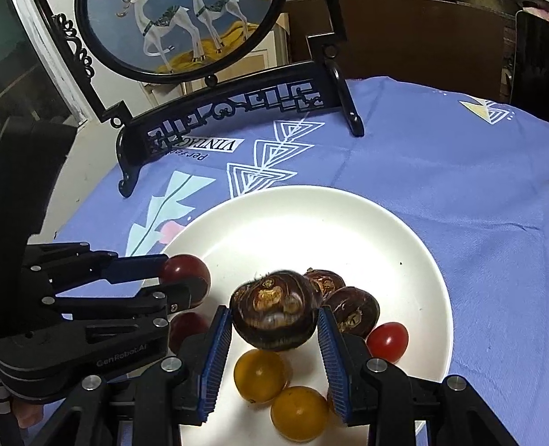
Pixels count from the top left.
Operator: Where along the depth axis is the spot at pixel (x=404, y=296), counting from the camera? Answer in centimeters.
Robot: 18.6
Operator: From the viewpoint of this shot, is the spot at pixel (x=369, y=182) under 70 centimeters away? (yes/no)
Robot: yes
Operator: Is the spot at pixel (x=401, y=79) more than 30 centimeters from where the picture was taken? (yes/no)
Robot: yes
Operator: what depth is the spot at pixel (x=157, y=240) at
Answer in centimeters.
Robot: 30.8
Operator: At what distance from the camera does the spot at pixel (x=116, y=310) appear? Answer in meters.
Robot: 0.109
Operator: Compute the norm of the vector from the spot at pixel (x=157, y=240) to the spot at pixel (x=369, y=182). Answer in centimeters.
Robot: 25.3
